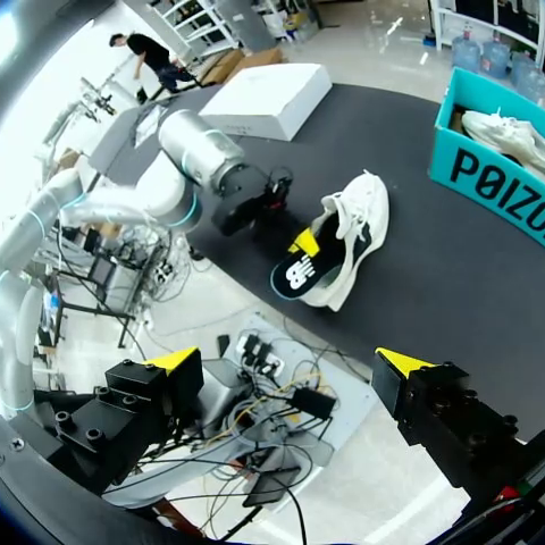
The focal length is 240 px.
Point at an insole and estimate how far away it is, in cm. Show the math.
Location: (301, 271)
Edges: (301, 247), (327, 276)
Apparent size = √((327 − 301)² + (276 − 247)²) = 39 px
Actual size ≈ 5.8 cm
Depth = focal length × actual size ÷ apparent size = 240 × 5.8 ÷ 39 = 35.7 cm
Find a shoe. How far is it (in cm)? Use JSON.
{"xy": [349, 232], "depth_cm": 37.4}
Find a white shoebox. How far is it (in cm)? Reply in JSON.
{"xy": [268, 101], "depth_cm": 55.6}
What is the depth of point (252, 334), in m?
1.193
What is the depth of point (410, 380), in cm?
8.0
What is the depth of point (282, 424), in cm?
99.4
